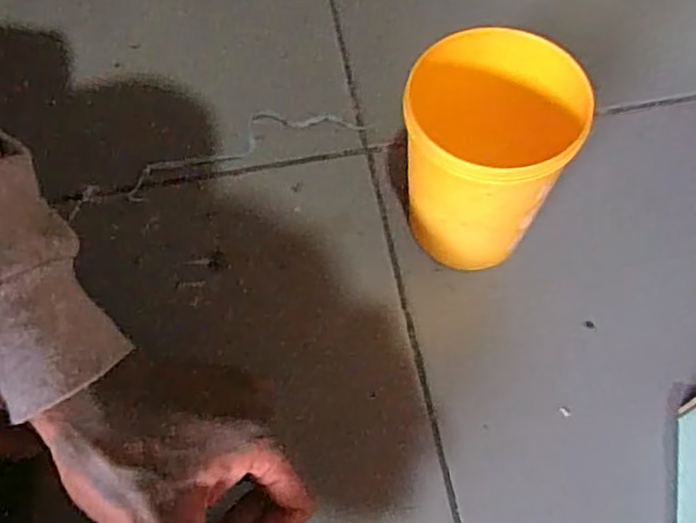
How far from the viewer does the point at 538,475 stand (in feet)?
1.191

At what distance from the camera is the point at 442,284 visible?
409 mm

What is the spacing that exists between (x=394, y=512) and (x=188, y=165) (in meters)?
0.261

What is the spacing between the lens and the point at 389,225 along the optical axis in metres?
0.423

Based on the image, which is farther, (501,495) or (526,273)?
(526,273)

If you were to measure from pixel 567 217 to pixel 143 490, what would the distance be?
0.292 meters

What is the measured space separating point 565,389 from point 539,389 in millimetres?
14

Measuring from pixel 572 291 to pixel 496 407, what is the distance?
3.32 inches

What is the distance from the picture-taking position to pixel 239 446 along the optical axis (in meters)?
0.278

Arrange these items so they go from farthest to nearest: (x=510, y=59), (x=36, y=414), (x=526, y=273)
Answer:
1. (x=526, y=273)
2. (x=510, y=59)
3. (x=36, y=414)

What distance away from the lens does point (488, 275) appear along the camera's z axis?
0.407 meters

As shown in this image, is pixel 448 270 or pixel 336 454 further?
pixel 448 270

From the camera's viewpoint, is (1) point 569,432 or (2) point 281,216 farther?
(2) point 281,216

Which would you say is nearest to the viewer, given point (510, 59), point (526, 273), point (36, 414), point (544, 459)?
point (36, 414)

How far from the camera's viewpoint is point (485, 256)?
40.1 centimetres

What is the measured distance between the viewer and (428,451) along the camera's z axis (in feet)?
1.229

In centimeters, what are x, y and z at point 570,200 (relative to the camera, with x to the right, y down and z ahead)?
(14.1, -3.8, 42.1)

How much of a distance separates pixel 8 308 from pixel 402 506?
0.729 ft

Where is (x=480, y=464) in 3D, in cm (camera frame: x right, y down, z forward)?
(7.4, 11.3, 37.1)

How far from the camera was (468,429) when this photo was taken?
37.9 cm

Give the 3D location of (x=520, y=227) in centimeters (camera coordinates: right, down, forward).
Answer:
(9.7, -1.9, 37.2)

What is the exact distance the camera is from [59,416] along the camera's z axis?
262mm

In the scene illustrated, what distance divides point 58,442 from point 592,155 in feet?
1.166
